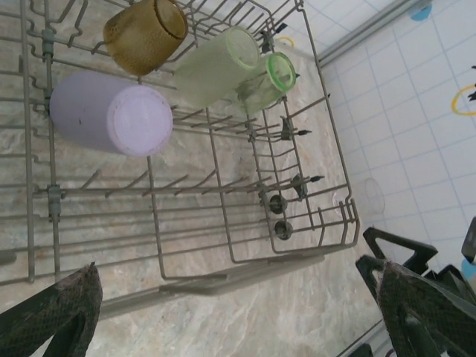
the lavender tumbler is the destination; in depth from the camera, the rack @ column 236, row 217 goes closer
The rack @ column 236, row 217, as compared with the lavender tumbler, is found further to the right in the image.
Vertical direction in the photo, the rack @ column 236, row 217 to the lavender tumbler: up.
